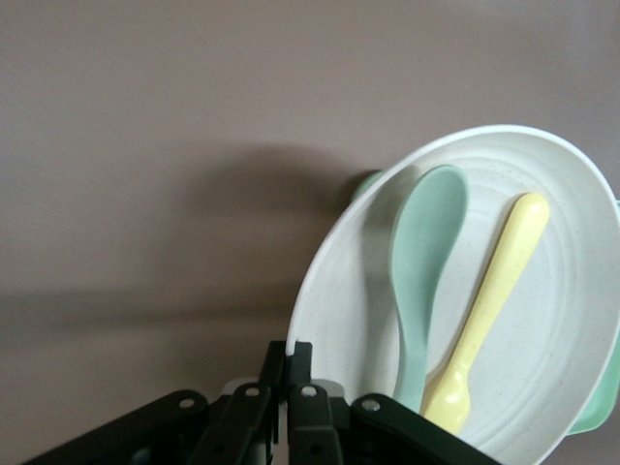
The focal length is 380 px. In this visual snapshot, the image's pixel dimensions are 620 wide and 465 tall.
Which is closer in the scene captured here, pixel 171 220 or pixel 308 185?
pixel 171 220

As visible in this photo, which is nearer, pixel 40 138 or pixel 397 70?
pixel 40 138

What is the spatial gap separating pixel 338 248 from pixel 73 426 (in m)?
0.215

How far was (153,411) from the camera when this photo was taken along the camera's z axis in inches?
4.18

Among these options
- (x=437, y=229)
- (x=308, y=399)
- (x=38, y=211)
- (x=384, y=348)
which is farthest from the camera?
(x=38, y=211)

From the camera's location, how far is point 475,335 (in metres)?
0.192

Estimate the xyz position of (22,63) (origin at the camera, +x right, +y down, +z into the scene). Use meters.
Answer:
(-0.154, -0.092, 0.198)

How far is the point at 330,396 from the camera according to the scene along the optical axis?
0.128 m

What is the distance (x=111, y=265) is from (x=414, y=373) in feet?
0.606

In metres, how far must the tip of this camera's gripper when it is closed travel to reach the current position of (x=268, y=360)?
0.026

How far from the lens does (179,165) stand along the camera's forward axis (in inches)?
9.22

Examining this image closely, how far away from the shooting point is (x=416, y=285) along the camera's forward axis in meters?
0.160

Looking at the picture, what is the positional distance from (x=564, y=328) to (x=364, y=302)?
125 mm

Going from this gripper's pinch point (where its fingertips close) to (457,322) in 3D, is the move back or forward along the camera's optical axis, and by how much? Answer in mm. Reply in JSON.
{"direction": "forward", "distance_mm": 30}

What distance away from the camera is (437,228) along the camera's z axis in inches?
6.16

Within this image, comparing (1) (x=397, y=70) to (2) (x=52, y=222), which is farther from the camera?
(1) (x=397, y=70)

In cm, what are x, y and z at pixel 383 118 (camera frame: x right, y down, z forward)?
(5.2, -8.8, 28.0)

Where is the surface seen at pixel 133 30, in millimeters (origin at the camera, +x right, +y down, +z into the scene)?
(-103, -118, 213)

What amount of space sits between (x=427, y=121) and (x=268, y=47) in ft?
0.439

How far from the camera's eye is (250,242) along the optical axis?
25.8 cm

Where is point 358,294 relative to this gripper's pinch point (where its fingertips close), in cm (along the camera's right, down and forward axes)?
(3.1, -3.6, 0.5)

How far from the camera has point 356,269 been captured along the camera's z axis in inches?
6.48

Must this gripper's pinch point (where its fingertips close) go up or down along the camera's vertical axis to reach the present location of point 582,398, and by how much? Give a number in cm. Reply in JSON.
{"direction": "down", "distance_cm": 2.6}

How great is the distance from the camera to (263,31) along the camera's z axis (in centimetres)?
24.0

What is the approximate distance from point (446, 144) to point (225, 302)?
178 mm

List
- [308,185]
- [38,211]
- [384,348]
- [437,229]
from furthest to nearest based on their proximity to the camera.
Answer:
[308,185] → [38,211] → [384,348] → [437,229]

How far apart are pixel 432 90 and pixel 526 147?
0.152 meters
